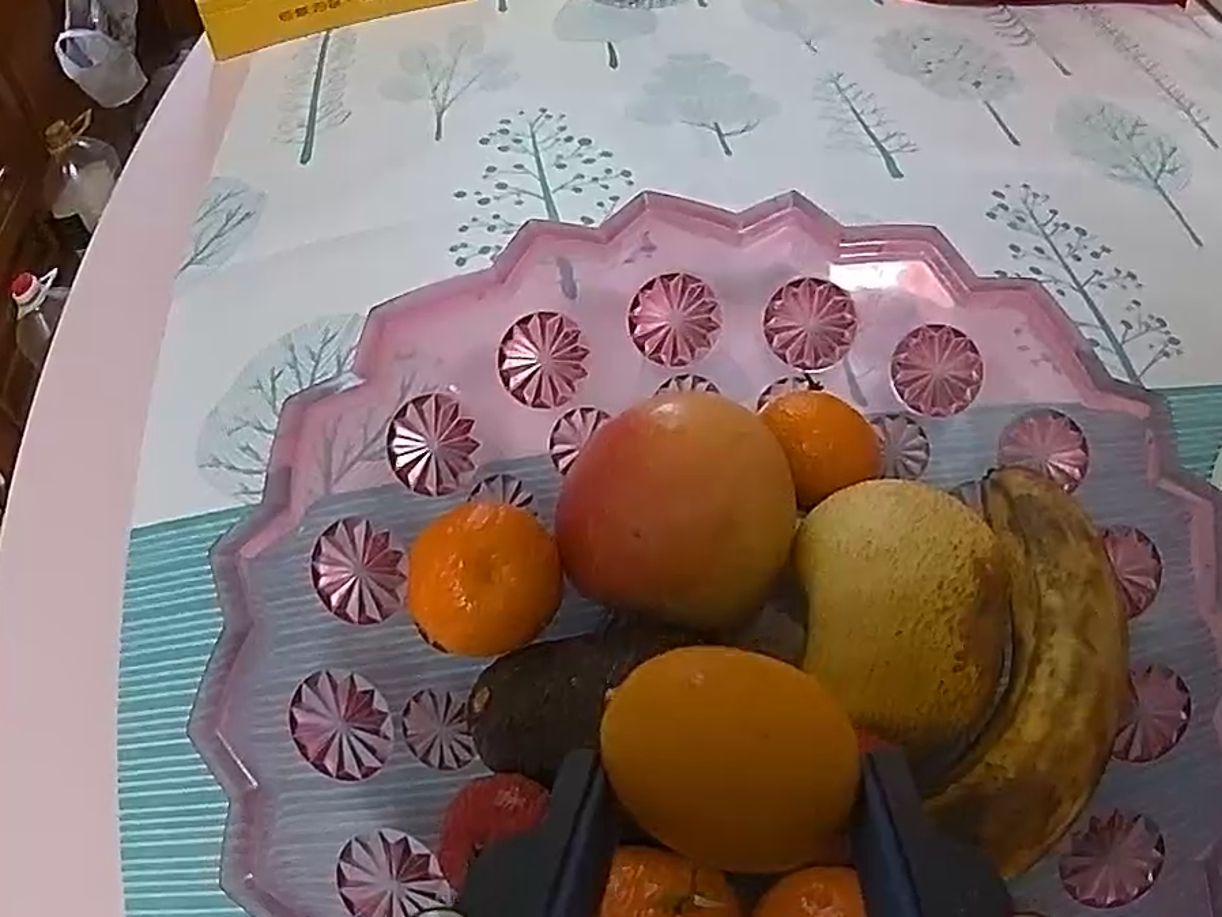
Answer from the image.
The translation of the pink scalloped plate at 781,217 that puts it where the big reddish fruit at 679,516 is, in camera coordinates, is 0.03 meters to the left, 0.10 meters down and 0.04 meters back.
the orange at 734,761 is the destination; in depth from the camera, the pink scalloped plate at 781,217 goes closer
To reach the big reddish fruit at 679,516, the yellow pear would have to move horizontally in the image, toward the left.
In this photo, the way the dark avocado must go, left or right, to reach the browned banana is right.
The side of the image the dark avocado must move toward to reach the orange at 734,761 is the right.
versus the dark avocado, the orange at 734,761 in camera depth: closer
toward the yellow pear, the camera-relative depth direction for the orange at 734,761: farther
In image terms, the vertical direction the pink scalloped plate at 781,217 must move to reach the orange at 734,761 is down.
